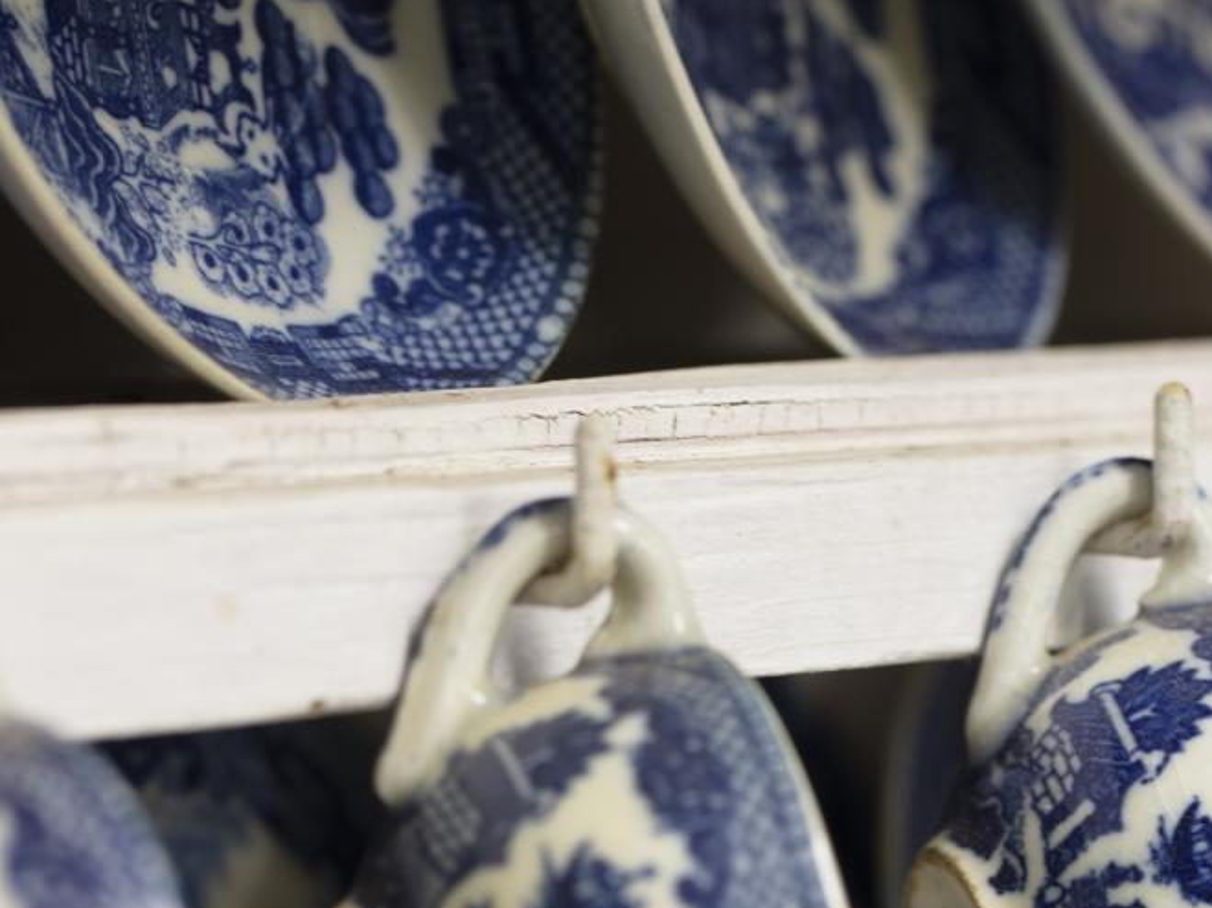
Euclidean distance pixel (819,541) to the cup handle seen at (480,625): 5.1 centimetres
true distance pixel (804,116) to pixel (561,45): 4.1 centimetres
farther object (the cup handle seen at (480,625) | pixel (804,116)): pixel (804,116)
depth of pixel (819,541): 74.7 centimetres
